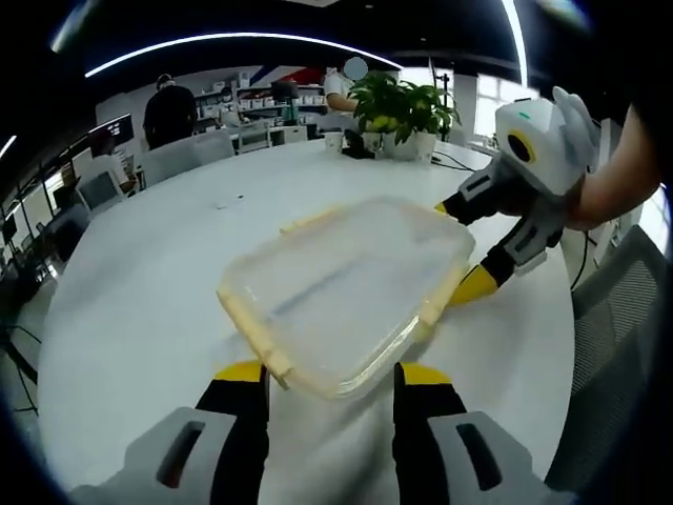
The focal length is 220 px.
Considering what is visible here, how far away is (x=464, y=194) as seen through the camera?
17.4 centimetres

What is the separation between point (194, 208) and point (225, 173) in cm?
27.6

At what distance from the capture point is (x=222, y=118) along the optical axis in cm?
336.2

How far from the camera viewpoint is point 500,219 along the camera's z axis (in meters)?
0.34

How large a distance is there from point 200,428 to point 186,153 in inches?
41.88

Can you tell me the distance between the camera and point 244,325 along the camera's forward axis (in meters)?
0.10

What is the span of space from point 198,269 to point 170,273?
1.75 inches

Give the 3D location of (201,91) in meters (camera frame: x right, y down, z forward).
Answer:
(-3.074, -3.966, 3.357)

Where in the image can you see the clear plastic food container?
(347, 295)

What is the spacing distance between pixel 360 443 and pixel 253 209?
1.177 ft

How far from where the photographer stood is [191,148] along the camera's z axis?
75.5 centimetres

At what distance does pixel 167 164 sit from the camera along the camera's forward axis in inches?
27.33

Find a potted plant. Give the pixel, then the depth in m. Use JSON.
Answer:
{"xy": [403, 105], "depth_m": 0.549}

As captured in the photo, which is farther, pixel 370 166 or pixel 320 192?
pixel 370 166

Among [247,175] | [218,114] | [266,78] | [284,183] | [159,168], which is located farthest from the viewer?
[266,78]

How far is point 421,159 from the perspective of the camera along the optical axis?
2.137ft

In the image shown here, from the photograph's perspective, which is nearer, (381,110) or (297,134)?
(381,110)

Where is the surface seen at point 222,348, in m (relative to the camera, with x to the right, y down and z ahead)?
(-0.090, 0.072, 0.155)

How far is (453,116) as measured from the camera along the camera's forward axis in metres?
0.55
